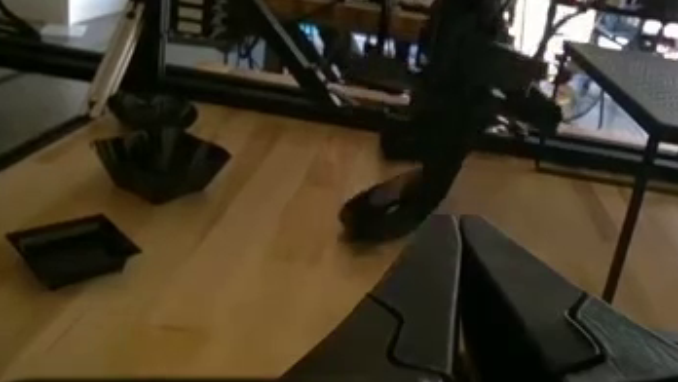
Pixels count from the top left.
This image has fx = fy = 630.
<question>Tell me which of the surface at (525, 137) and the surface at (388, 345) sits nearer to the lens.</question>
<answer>surface at (388, 345)</answer>
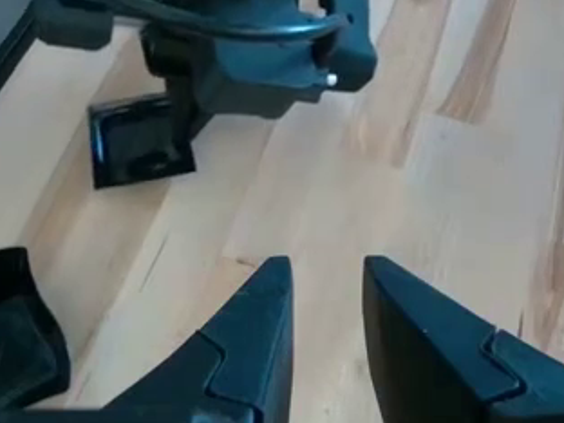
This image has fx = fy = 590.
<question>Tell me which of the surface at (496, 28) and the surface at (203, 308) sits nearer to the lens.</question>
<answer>surface at (203, 308)</answer>
